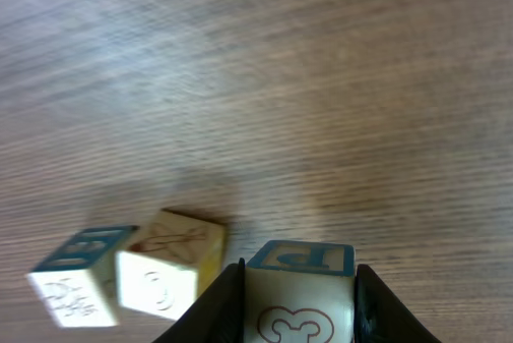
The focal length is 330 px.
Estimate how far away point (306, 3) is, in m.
0.107
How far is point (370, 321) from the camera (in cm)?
7.2
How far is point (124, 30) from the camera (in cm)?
11.9
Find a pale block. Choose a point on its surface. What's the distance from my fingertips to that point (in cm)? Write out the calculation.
Where the fingertips would meet: at (298, 280), depth ≈ 9.5 cm
Pale block: at (171, 254), depth ≈ 12.4 cm
Forward = object depth − fingertip depth = 12.4 − 9.5 = 2.9 cm
Right of the fingertips ≈ -4.8 cm
Down from the fingertips ≈ 0.1 cm
Total distance = √(forward² + right² + down²) = √(2.9² + (-4.8)² + 0.1²) = 5.6 cm
